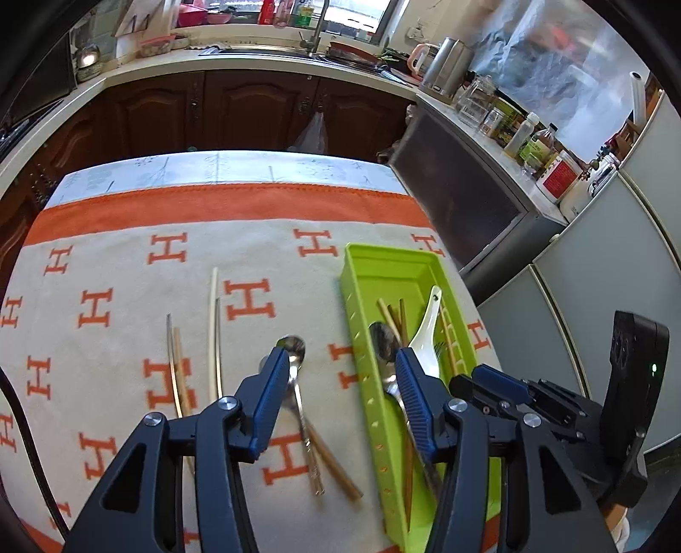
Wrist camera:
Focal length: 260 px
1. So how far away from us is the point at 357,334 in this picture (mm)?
236 millimetres
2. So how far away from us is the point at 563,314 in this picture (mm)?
422 millimetres
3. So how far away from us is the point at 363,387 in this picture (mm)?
219 millimetres
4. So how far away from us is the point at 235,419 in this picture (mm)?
72 millimetres
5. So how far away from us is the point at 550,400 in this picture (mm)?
141 millimetres
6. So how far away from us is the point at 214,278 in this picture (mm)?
240 millimetres
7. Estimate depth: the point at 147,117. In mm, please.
533 millimetres
